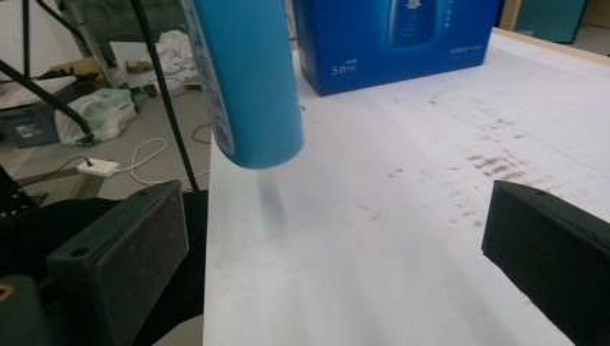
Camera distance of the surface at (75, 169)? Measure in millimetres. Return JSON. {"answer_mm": 1892}
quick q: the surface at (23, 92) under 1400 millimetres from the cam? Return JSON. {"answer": false}
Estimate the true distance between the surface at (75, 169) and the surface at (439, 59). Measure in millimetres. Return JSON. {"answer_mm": 2151}
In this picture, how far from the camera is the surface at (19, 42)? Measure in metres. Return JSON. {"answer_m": 2.856}
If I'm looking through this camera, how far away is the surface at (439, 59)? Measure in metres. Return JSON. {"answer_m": 0.455}
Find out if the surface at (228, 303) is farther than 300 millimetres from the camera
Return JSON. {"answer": false}
